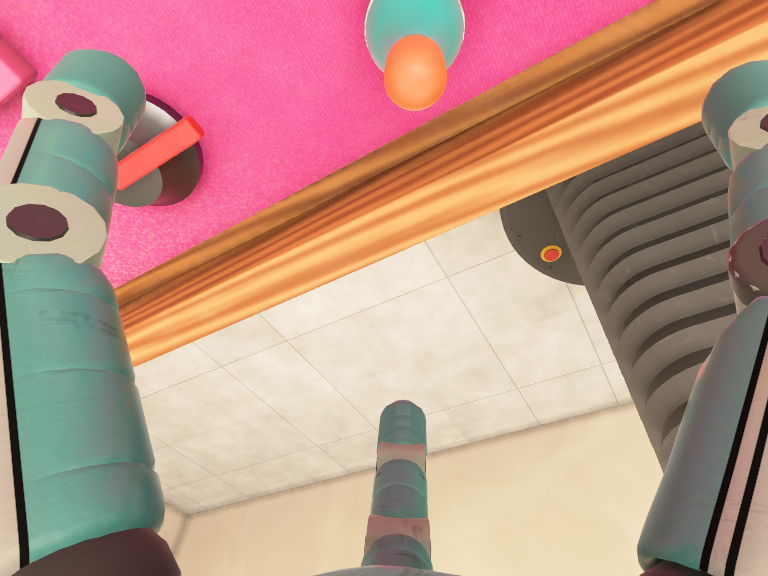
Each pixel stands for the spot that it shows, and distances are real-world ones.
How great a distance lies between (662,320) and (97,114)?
23.33 inches

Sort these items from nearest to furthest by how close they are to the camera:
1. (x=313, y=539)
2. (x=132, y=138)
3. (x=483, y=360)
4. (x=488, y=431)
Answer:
1. (x=132, y=138)
2. (x=483, y=360)
3. (x=488, y=431)
4. (x=313, y=539)

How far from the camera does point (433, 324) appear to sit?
163.9cm

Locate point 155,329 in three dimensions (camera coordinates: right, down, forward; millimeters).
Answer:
(-249, 45, 517)

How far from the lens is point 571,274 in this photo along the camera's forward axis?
115.1cm

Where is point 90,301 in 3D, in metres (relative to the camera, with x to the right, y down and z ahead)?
(-0.040, 0.002, 0.065)

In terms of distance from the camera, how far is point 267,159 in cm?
44.0

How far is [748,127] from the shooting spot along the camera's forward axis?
0.283 feet

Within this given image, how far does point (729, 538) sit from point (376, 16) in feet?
0.970

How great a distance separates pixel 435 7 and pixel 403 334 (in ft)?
4.764

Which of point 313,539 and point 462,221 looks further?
point 313,539

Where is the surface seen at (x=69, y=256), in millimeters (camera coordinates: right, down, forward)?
(-45, -4, 67)

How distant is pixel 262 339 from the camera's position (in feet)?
5.671

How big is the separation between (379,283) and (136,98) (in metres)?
1.422

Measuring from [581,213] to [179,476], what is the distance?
2432 mm

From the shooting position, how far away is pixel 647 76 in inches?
12.95

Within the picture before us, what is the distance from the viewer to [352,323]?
5.425 ft

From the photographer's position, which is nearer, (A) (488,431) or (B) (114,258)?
(B) (114,258)

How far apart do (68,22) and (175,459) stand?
236.1cm

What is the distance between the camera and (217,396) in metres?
1.973

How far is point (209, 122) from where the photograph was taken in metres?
0.419

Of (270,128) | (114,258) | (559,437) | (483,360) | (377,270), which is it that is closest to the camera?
(270,128)

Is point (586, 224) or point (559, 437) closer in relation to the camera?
point (586, 224)
